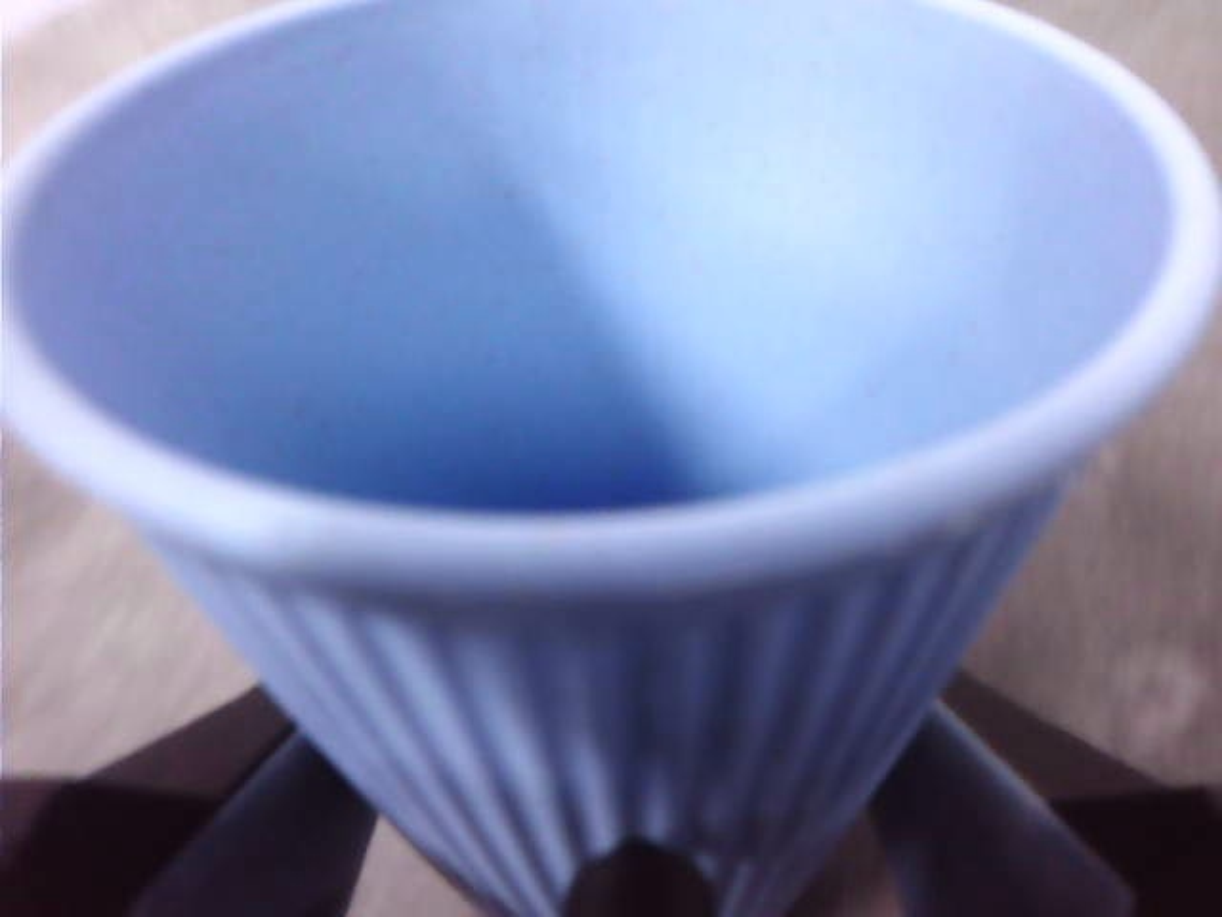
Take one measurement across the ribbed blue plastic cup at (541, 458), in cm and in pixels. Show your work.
Physical size ≈ 5.4 cm
Edges: (46, 458), (1083, 458)
Apparent size = 1083 − 46 = 1037 px
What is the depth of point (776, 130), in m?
0.09
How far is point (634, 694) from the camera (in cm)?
5.1
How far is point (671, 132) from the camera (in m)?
0.10
